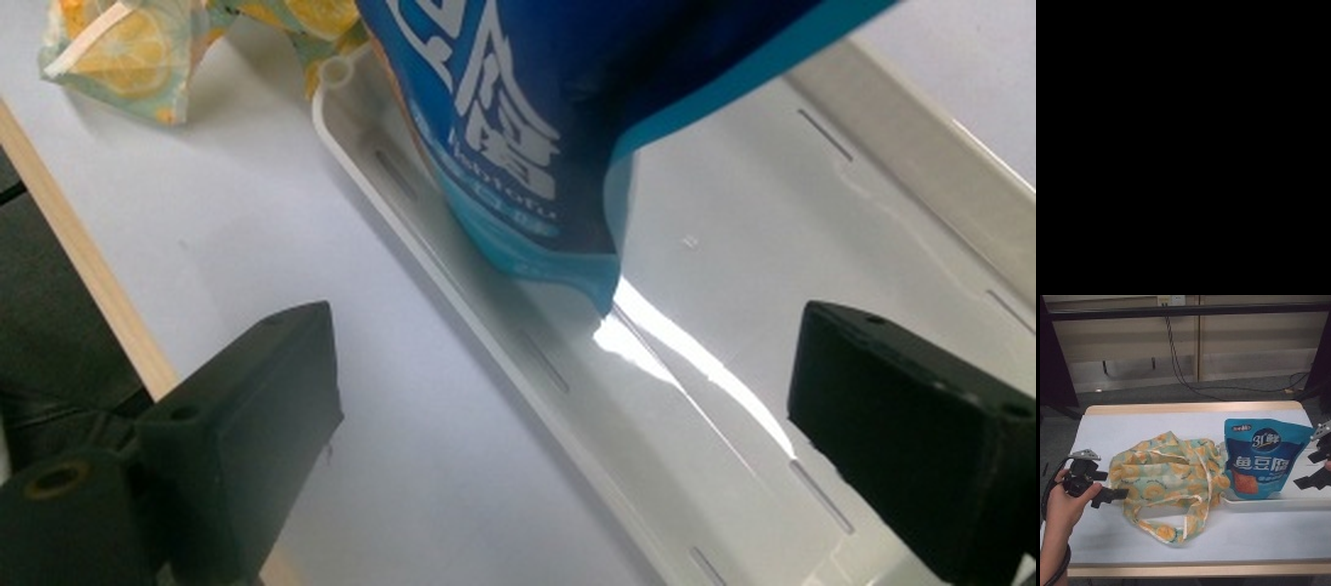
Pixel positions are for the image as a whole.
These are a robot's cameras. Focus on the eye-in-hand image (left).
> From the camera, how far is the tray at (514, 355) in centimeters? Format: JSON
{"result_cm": 24.1}
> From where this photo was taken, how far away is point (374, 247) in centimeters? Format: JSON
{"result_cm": 25.7}
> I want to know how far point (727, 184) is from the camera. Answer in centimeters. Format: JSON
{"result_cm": 25.1}
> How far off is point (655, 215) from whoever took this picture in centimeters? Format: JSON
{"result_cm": 25.0}
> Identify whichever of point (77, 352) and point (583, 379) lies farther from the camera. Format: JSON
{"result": "point (77, 352)"}
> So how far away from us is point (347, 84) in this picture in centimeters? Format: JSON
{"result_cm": 24.1}
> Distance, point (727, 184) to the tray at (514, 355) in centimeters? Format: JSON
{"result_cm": 12.9}
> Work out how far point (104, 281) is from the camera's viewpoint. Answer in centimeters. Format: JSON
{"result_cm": 26.7}
